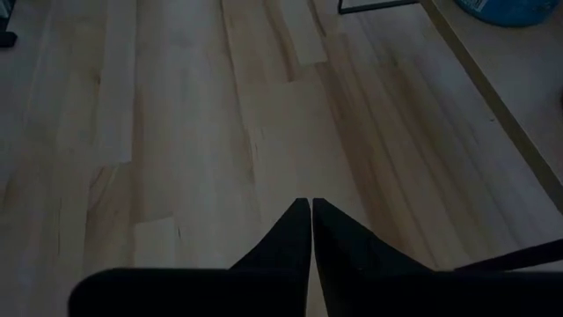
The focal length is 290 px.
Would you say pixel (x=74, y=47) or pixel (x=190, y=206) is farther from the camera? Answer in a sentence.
Comparing pixel (x=190, y=206) and pixel (x=74, y=47), the more distant object is pixel (x=74, y=47).
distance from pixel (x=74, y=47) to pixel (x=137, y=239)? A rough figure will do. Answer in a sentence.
The direct distance between pixel (x=74, y=47) and pixel (x=137, y=239) works out to 13 inches.
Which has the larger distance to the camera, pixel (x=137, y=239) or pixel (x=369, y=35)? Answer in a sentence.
Between pixel (x=137, y=239) and pixel (x=369, y=35), the greater distance from the camera belongs to pixel (x=369, y=35).
